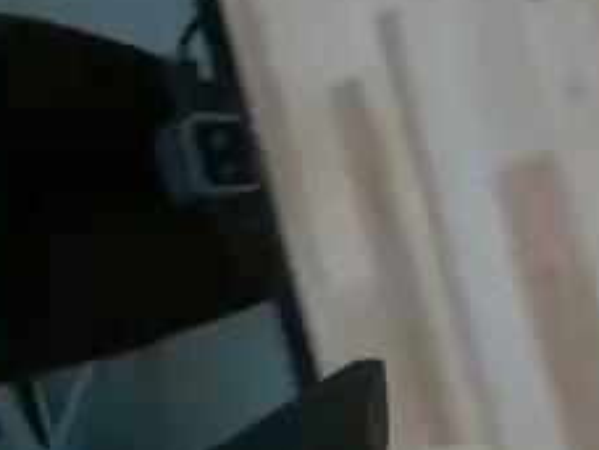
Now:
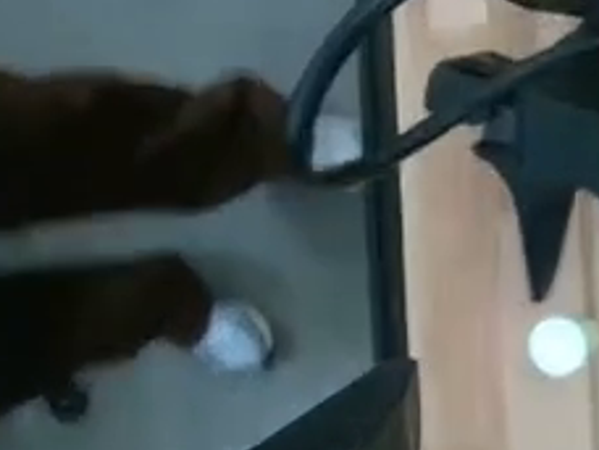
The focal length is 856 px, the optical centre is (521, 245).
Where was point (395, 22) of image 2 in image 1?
[303, 298]
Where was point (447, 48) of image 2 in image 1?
[349, 318]
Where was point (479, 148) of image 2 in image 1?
out of view
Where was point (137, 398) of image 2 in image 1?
out of view
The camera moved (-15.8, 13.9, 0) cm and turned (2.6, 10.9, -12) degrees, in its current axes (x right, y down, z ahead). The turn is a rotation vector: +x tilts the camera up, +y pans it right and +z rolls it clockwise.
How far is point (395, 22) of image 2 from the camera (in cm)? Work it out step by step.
Match in image 1: (303, 298)
Lens distortion: small
Without the rotation = (303, 298) rotated by (-2.6, -10.9, 12) degrees = (108, 274)
Disparity in x = 108 - 395 = -287 px
Pixels from centre = 108 - 521 = -413 px
Depth = (focal length * move right - pixels from centre * move ahead) / disparity = (856 * (-15.8) - (-413) * 0) / (-287) = (-13524.8 - 0) / (-287) = -13524.8 / (-287) = 47.1 cm
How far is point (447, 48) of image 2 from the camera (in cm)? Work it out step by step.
Match in image 1: (349, 318)
Lens distortion: small
Without the rotation = (349, 318) rotated by (-2.6, -10.9, 12) degrees = (154, 305)
Disparity in x = 154 - 447 = -293 px
Pixels from centre = 154 - 521 = -367 px
Depth = (focal length * move right - pixels from centre * move ahead) / disparity = (856 * (-15.8) - (-367) * 0) / (-293) = (-13524.8 - 0) / (-293) = -13524.8 / (-293) = 46.2 cm
